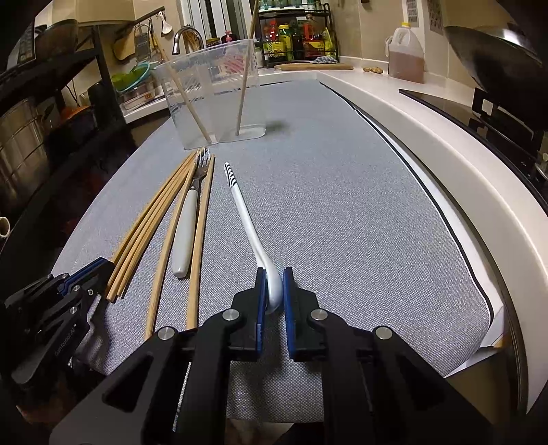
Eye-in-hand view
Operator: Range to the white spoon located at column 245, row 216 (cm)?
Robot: ~17.7cm
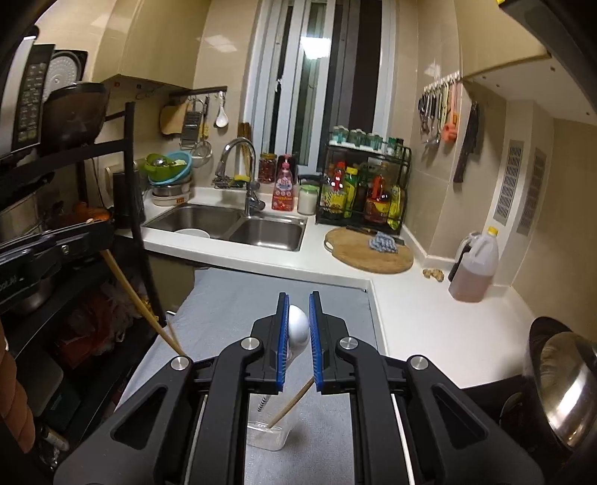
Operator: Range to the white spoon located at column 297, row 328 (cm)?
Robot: ~11.1cm
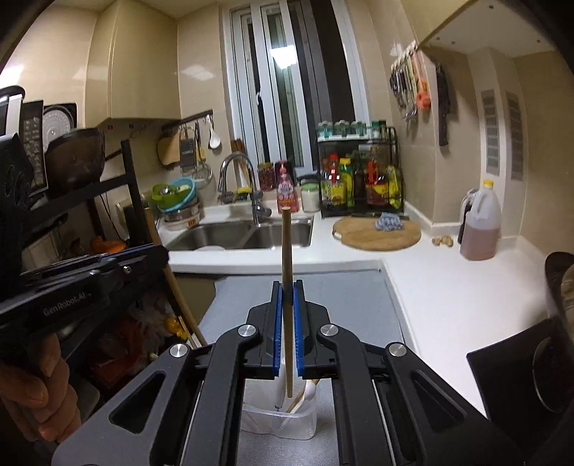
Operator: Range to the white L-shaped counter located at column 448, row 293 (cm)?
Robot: ~41.5cm
